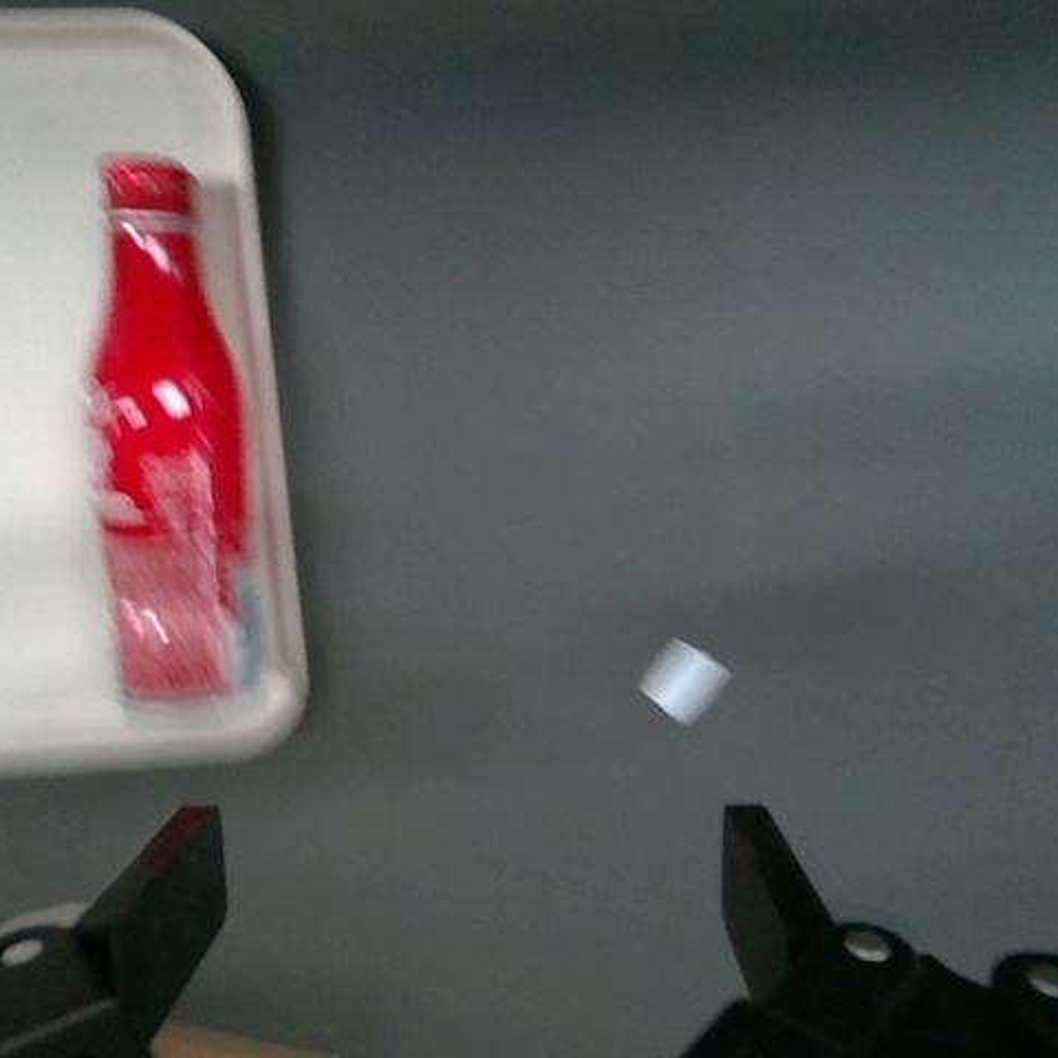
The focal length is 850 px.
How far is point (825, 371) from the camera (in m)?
0.340
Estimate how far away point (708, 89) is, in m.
0.314
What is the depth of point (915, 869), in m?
0.394
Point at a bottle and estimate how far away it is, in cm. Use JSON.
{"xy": [162, 386], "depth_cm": 28.3}
